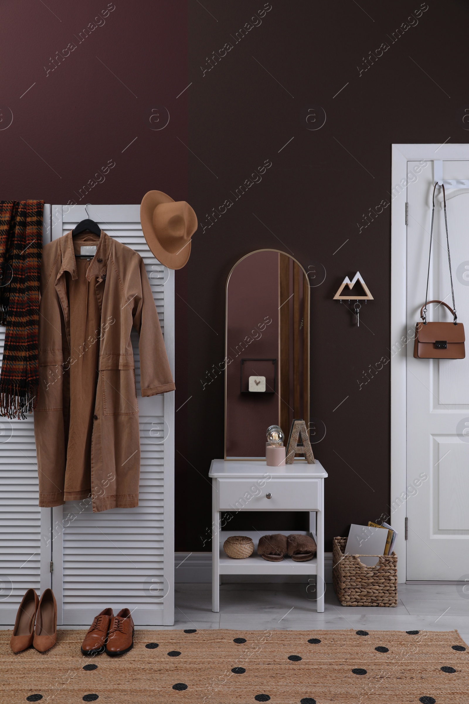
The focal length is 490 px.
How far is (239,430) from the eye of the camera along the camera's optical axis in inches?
100

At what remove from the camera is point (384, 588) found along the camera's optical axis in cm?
230

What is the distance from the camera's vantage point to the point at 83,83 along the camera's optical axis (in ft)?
8.67

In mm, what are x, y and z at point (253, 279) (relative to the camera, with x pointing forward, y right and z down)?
(2584, 100, -380)

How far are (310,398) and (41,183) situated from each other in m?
1.86

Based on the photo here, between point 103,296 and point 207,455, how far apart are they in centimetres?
105

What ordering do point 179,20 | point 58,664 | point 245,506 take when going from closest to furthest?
point 58,664 → point 245,506 → point 179,20

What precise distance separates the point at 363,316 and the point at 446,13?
5.48ft

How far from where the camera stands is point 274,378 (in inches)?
101

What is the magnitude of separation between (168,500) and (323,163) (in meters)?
1.89

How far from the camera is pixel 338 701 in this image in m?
1.59

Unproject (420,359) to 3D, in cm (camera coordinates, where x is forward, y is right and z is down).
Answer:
(264, 100, 4)

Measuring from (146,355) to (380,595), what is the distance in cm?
157

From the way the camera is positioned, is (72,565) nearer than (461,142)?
Yes

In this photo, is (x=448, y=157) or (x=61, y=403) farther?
(x=448, y=157)

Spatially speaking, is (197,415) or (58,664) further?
(197,415)

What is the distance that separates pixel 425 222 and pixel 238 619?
219 centimetres

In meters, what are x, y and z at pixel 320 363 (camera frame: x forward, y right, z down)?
(2.63, 0.46, 0.06)

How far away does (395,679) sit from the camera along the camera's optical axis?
1.72m

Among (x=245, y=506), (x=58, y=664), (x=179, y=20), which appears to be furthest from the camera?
(x=179, y=20)

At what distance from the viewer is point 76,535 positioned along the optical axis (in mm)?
2078

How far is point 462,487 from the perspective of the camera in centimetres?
262

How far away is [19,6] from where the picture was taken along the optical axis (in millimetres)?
2629
